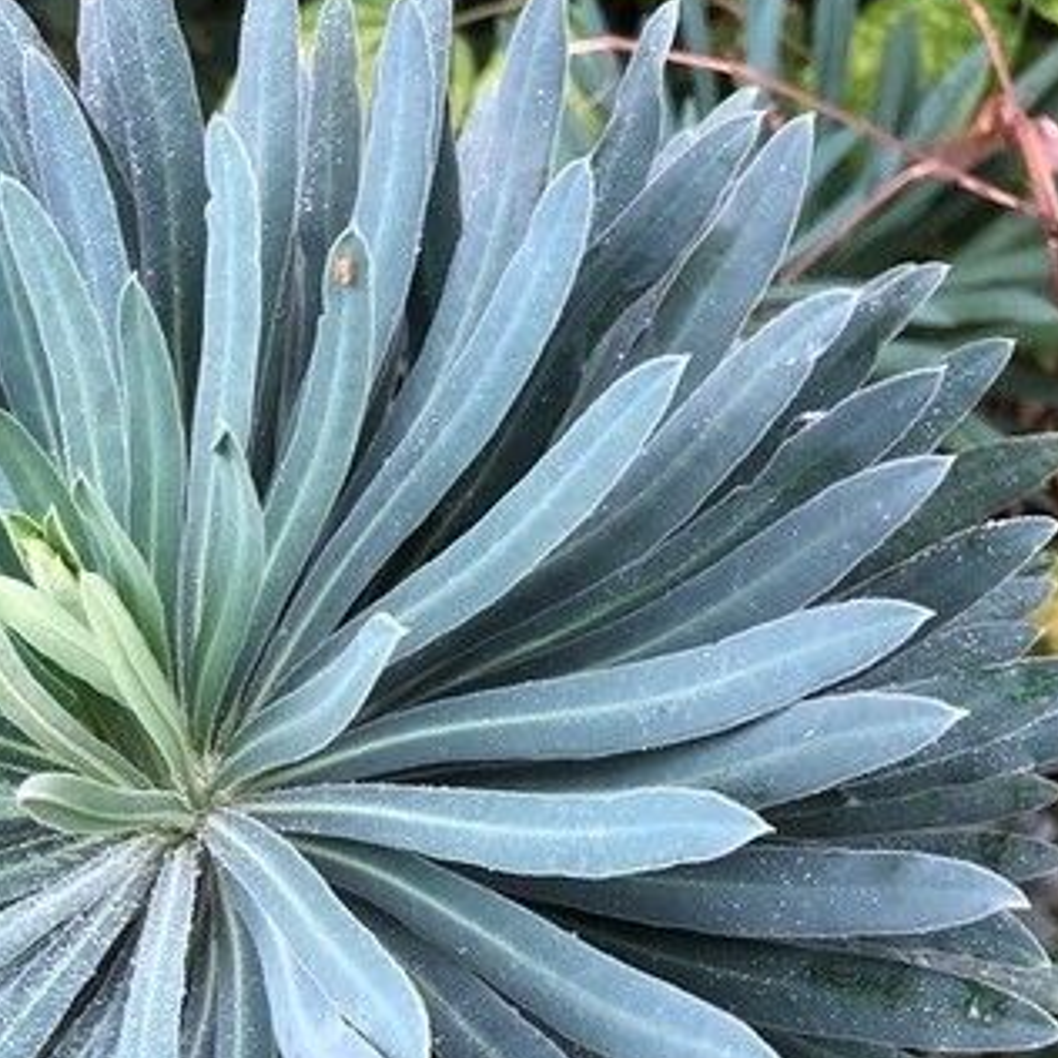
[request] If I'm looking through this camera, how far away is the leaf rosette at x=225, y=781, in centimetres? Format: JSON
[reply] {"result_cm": 34.8}
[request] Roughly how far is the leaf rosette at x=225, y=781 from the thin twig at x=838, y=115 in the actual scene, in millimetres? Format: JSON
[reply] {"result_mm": 142}
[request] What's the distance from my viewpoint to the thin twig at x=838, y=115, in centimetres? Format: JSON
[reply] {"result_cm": 41.8}
